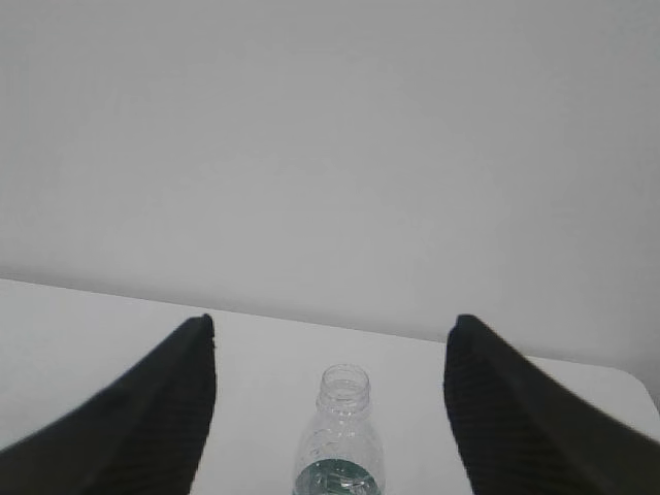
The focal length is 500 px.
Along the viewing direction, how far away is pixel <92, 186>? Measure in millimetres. 629
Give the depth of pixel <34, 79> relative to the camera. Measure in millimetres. 578
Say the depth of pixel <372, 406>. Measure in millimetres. 518
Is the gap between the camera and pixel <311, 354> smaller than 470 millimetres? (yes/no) No.
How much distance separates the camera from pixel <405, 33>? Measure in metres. 0.476
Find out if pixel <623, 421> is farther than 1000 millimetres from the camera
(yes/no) No.
